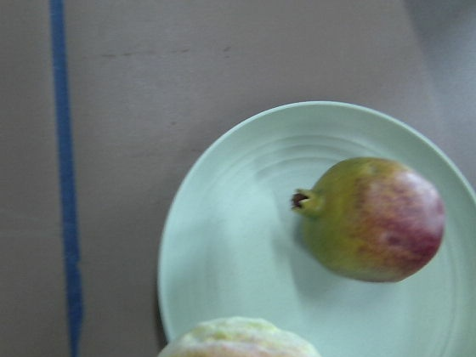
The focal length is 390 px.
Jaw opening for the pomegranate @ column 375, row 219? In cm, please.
The width across the pomegranate @ column 375, row 219 works out to 7.7 cm.
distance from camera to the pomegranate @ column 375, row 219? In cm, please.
The pomegranate @ column 375, row 219 lies at roughly 20.9 cm from the camera.
